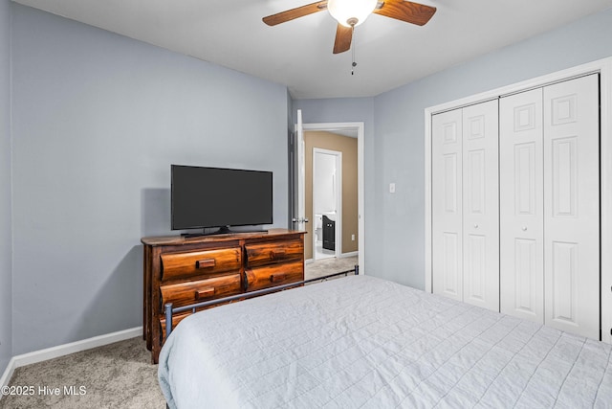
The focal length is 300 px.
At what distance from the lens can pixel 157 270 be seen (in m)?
2.11

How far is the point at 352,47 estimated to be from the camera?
2.63m

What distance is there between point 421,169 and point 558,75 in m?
1.38

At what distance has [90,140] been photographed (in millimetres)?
2295

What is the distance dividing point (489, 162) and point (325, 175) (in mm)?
4509

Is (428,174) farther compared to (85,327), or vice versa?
(428,174)

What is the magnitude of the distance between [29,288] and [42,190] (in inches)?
27.5

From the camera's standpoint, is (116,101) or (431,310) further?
(116,101)

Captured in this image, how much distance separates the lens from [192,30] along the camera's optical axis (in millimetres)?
2344

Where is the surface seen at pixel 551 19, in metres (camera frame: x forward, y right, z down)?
(2.24, 1.86, -1.40)

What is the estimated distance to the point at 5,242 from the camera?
6.23 feet

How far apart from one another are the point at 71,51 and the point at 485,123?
356 cm

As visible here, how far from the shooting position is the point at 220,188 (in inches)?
104

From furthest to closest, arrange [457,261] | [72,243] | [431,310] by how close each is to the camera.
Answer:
[457,261] > [72,243] > [431,310]

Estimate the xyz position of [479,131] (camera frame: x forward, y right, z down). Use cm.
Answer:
(288, 169, -71)

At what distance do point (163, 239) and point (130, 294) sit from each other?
24.2 inches

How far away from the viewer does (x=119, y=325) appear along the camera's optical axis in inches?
95.2

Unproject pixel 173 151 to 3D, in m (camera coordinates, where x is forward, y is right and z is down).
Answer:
(2.68, -1.20, -0.48)

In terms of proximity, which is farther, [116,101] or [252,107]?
[252,107]

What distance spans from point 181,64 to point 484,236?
328cm

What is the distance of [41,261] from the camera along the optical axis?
2.12 meters

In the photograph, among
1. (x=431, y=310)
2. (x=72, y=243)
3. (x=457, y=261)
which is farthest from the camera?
(x=457, y=261)

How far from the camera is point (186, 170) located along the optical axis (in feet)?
8.07
